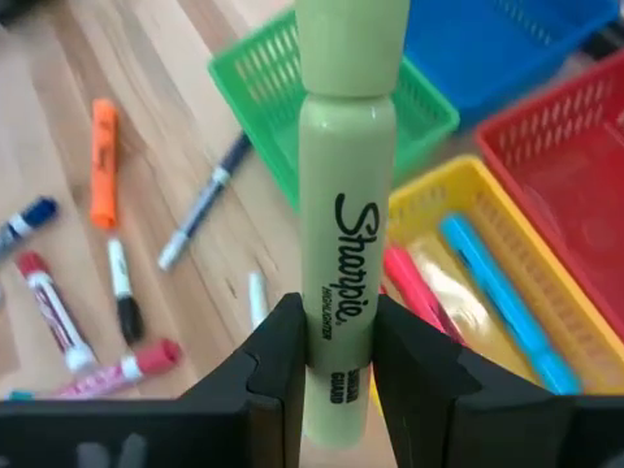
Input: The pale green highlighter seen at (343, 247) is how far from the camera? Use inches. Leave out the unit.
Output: 3
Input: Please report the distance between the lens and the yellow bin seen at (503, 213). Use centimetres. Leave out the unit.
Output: 23
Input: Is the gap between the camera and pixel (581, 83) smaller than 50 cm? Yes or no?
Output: yes
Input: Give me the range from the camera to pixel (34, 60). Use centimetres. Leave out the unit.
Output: 44
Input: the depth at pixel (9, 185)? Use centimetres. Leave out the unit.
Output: 39
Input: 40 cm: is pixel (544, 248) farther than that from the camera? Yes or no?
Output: no
